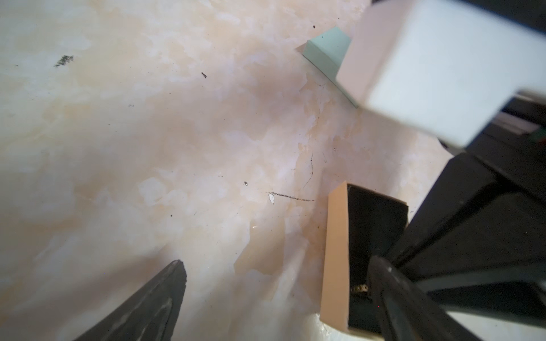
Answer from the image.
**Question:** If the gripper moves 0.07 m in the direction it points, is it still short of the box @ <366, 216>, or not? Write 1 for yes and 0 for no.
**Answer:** 0

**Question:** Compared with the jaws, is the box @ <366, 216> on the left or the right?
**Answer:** right

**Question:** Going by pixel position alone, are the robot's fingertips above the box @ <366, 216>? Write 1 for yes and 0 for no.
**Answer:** 0

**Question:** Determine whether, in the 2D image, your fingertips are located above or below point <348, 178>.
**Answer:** below

